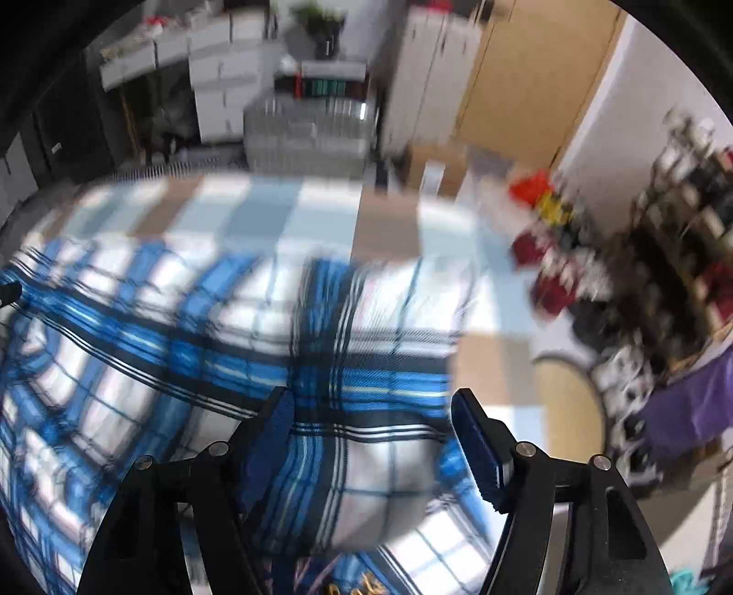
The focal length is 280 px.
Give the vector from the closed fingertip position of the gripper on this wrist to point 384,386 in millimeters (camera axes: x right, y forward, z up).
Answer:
(4, 12, 0)

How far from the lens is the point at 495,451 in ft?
0.24

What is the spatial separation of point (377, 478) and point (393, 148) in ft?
4.01

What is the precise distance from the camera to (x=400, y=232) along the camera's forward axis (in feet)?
0.83

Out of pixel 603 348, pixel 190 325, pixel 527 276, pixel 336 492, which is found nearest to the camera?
pixel 336 492

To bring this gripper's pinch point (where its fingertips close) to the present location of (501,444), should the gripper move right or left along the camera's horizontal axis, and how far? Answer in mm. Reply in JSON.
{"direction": "right", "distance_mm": 39}

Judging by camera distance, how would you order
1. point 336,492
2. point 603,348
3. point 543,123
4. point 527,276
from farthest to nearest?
point 543,123 > point 527,276 > point 603,348 > point 336,492

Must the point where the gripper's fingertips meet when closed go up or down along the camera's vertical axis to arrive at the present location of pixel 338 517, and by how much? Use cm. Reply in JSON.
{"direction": "down", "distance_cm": 5.9}

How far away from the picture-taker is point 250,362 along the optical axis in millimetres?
146

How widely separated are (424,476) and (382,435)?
0.03 metres

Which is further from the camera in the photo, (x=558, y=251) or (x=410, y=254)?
(x=558, y=251)

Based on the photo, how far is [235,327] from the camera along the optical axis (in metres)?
0.15

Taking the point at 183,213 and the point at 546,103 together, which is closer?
the point at 183,213

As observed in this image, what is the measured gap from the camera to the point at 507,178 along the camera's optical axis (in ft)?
4.17

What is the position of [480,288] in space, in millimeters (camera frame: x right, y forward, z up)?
(88, 221, 23)

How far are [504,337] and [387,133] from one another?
1.10 m

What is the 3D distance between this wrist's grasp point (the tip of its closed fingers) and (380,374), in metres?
0.02

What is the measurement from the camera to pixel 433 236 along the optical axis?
254 mm

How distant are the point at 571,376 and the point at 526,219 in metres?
0.95

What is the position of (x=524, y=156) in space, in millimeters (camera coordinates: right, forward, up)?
(932, 1354, 991)

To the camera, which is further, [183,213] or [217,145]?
[217,145]

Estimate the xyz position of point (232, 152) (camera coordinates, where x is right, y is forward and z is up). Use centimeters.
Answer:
(-65.1, 100.6, 75.1)

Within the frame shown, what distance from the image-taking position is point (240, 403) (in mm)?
133

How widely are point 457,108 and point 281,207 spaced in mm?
1053

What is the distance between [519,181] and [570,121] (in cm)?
63.2

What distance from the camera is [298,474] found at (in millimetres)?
115

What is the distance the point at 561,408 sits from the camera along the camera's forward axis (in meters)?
0.35
